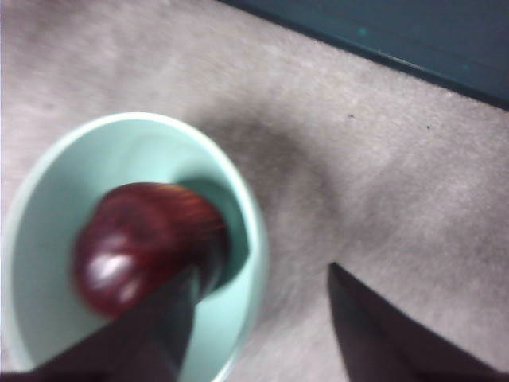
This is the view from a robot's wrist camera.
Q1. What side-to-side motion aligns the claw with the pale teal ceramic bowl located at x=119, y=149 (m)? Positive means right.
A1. -0.067

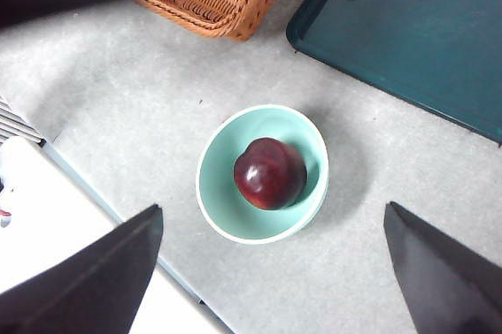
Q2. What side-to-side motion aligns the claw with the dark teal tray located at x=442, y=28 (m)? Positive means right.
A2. +0.159

